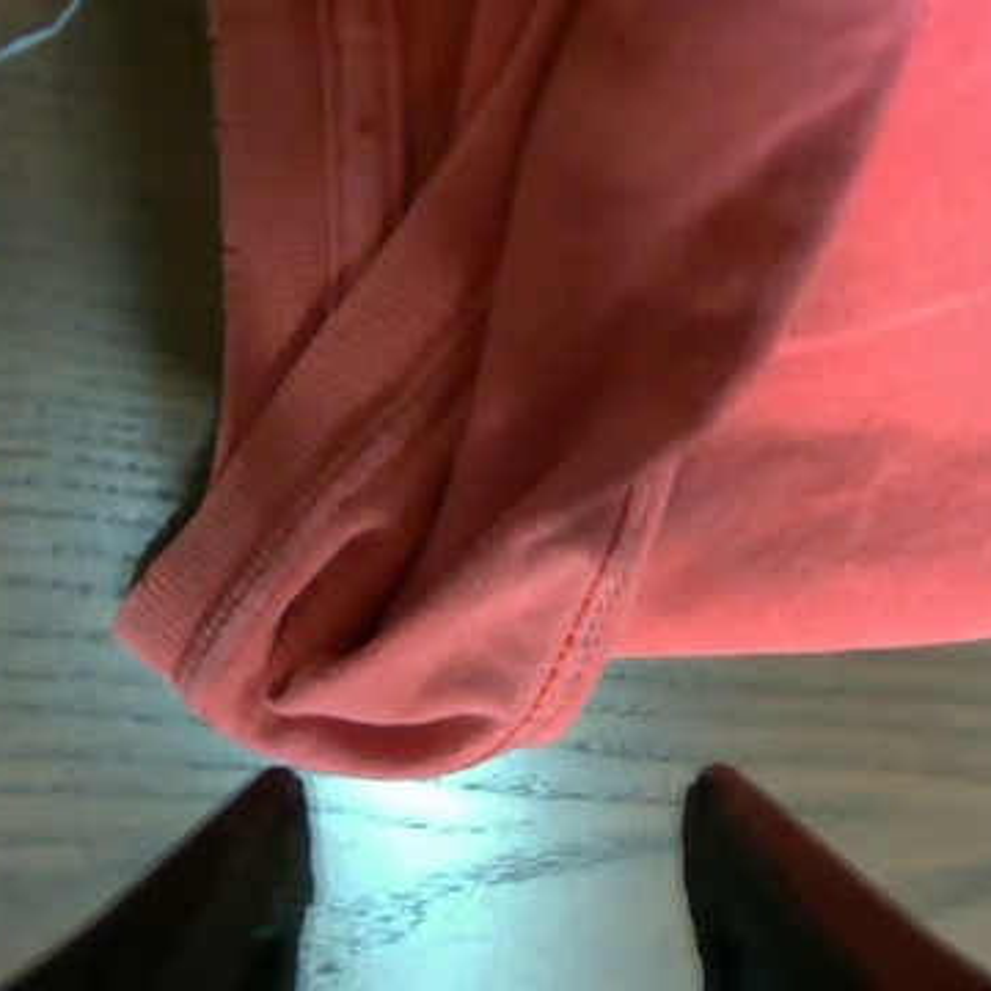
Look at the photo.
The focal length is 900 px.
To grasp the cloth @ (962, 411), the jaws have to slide right.
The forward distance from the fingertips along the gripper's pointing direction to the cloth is 71 mm.
